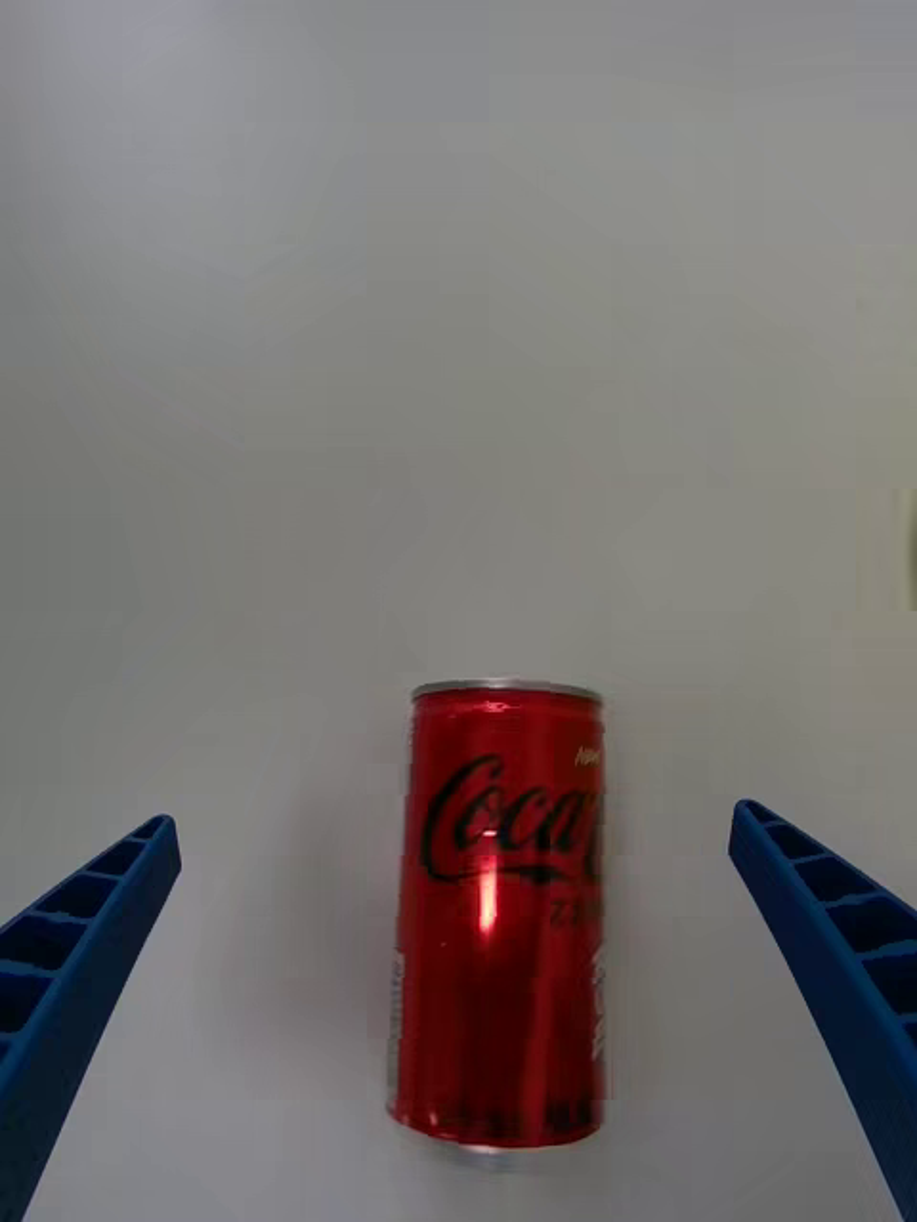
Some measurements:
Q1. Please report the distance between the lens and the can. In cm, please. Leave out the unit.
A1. 17

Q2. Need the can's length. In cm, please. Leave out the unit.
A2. 10

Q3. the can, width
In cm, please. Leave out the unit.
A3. 5

